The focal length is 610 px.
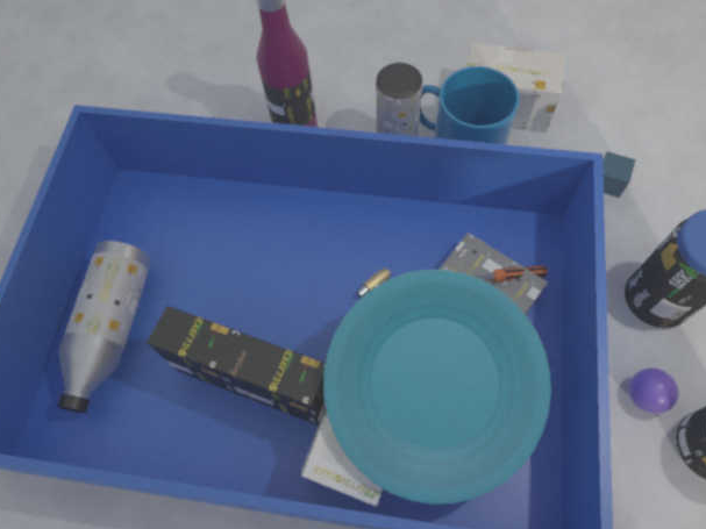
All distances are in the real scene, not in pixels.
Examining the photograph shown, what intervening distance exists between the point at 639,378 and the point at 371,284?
0.301 metres

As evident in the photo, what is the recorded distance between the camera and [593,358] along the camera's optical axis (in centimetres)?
56.9

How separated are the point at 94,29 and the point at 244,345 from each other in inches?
24.64

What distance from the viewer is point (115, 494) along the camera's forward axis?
63.6cm

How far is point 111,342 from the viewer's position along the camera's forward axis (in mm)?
654

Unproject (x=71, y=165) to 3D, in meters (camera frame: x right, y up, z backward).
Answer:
(-0.327, 0.115, -0.701)

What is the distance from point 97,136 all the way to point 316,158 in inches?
10.88

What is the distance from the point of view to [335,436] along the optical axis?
0.545 metres

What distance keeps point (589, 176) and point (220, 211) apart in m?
0.442

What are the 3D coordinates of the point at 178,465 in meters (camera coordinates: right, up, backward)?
(-0.186, -0.215, -0.643)

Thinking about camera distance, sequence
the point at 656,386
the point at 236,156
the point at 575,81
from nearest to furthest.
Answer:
the point at 656,386
the point at 236,156
the point at 575,81

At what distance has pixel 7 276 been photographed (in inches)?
24.28

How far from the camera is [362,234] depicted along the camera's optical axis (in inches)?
29.70

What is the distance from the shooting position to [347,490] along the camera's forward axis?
1.811 feet

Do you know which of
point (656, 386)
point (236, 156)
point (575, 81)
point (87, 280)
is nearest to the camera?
point (656, 386)

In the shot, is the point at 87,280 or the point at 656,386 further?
the point at 87,280

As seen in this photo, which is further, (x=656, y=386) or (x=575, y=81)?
(x=575, y=81)

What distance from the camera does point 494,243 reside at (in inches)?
29.21

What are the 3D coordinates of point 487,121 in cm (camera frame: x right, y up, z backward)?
(17.6, 18.6, -79.4)

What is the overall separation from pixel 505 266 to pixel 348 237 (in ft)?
0.631

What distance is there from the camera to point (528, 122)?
0.801 metres

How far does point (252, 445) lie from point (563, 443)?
327 millimetres
